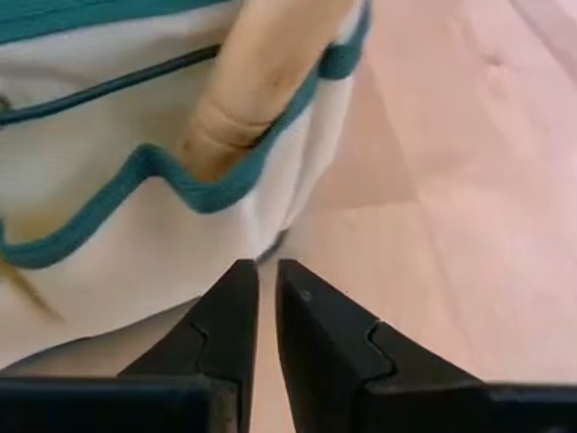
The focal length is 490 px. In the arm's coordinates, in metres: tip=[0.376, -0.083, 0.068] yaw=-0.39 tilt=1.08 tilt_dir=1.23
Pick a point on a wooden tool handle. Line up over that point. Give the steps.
Wooden tool handle: pixel (289, 41)
Spot straight below the gripper: (267, 400)
Offset right in the image ~ 0.007 m
Offset up in the image ~ 0.016 m
Image right, in the arm's axes = (cos(yaw), sin(yaw)) = (cos(-0.39), sin(-0.39)) = (0.925, -0.380)
Image up, in the arm's axes = (-sin(yaw), cos(yaw)) = (0.380, 0.925)
Move = offset right * image right + offset up * image up = 0.007 * (0.925, -0.380) + 0.016 * (0.380, 0.925) = (0.013, 0.012) m
Target = tip + move = (0.376, -0.083) + (0.013, 0.012) = (0.389, -0.071) m
Distance to move = sqrt(0.013**2 + 0.012**2) = 0.018 m
Lined up to begin with (within 0.02 m)? 0.018 < 0.02, so yes
